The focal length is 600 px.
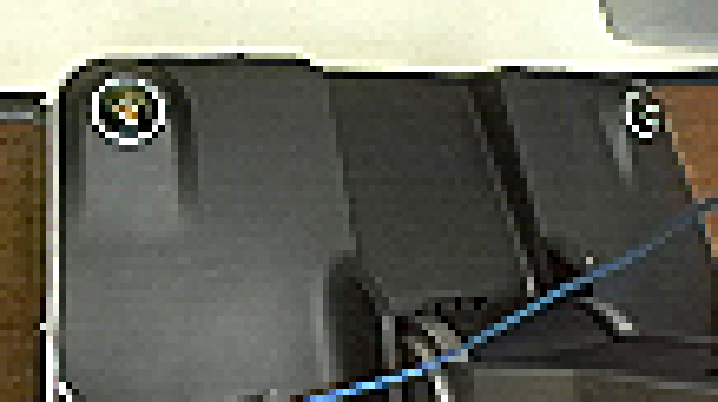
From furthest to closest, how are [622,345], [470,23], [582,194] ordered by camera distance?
1. [470,23]
2. [582,194]
3. [622,345]

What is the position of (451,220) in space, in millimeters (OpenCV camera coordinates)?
(89, 18, 578)

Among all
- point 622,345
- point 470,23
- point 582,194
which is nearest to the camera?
point 622,345

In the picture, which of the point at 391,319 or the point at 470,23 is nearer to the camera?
the point at 391,319

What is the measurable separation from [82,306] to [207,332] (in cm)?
8.9

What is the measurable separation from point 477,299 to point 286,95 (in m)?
0.253

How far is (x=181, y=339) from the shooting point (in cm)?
44.1

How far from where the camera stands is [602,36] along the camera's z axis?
3.351 feet

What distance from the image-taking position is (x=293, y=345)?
459 mm

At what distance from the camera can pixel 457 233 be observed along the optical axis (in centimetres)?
57.6

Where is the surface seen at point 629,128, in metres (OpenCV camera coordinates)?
(0.298, -0.080, 0.658)

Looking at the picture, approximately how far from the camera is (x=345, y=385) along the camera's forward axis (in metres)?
0.452

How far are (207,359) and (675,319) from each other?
0.464 metres

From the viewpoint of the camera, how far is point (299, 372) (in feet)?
1.492

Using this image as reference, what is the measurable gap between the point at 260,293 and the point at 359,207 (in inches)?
5.09

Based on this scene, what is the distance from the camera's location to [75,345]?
41.9 centimetres

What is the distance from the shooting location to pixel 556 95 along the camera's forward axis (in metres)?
0.634

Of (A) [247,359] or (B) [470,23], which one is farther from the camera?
(B) [470,23]

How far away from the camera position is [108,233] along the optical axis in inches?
17.41

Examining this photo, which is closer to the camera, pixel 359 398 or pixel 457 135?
pixel 359 398

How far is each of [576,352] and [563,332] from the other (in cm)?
5.4

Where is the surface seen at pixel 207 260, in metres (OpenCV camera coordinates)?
(-0.116, 0.045, 0.461)

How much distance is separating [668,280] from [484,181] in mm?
220
